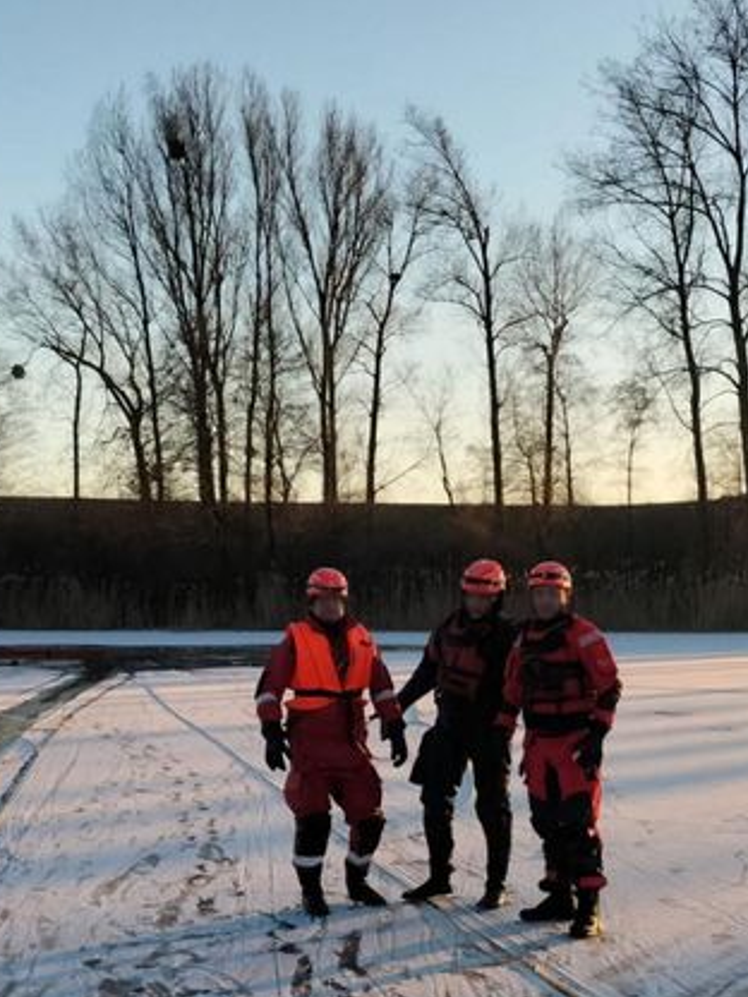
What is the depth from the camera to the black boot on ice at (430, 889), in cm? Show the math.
Edge pixels: (402, 898), (451, 882)
Physical size across the view: about 25.1 cm
Size in the image = sqrt((451 - 402)^2 + (898 - 882)^2) = 52 px
Focal length: about 1260 px
Depth = focal length * physical size / size in the image = 1260 * 25.1 / 52 = 608.2 cm
